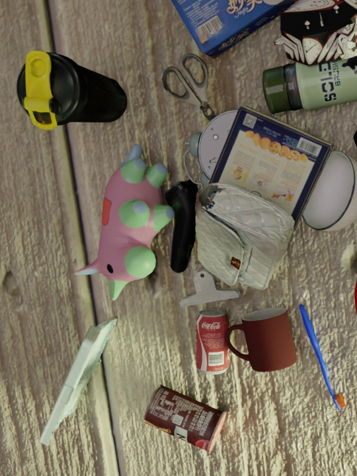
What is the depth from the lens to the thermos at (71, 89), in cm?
88.4
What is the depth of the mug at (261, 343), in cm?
95.4
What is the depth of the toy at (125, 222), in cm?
96.0
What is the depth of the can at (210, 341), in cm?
98.3
